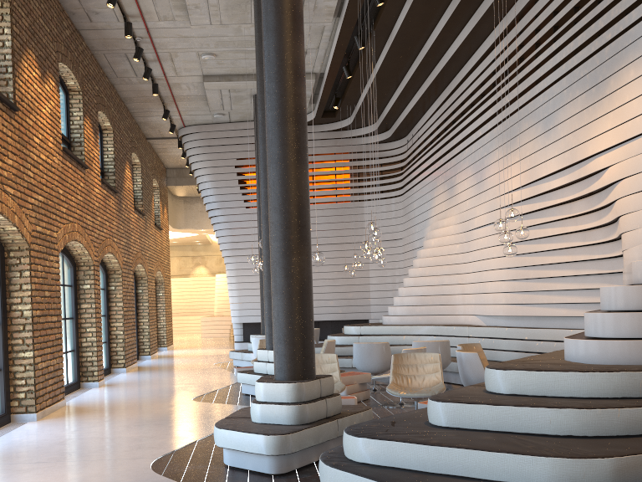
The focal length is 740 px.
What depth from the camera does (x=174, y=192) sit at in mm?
30786

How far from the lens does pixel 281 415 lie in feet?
20.2

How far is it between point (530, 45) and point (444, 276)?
457cm

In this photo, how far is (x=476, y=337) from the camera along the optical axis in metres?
12.0

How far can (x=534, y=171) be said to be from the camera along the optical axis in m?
9.94

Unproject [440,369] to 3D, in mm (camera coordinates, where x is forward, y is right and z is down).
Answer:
(8391, 1357, 1464)

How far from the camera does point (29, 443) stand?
7504 millimetres

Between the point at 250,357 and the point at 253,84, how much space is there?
5769mm

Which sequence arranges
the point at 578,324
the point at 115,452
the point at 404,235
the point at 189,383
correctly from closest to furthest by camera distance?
the point at 115,452 → the point at 578,324 → the point at 189,383 → the point at 404,235

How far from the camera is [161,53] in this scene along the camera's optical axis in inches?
553

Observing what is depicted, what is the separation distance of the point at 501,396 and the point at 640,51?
13.6ft

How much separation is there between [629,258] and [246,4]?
718cm

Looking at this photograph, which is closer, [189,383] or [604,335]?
[604,335]

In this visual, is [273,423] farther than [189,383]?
No

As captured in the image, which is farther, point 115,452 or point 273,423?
point 115,452

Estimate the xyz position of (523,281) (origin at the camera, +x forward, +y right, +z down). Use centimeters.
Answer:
(1088, 294, 60)

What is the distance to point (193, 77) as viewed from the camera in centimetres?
1559

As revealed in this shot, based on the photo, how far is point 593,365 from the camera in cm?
496

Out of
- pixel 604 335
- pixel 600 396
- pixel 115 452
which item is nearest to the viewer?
pixel 600 396

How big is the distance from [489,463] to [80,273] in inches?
408

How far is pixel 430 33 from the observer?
501 inches

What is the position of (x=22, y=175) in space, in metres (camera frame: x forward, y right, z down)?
(9.08, -3.71, -0.82)

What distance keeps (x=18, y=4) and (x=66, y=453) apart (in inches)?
227
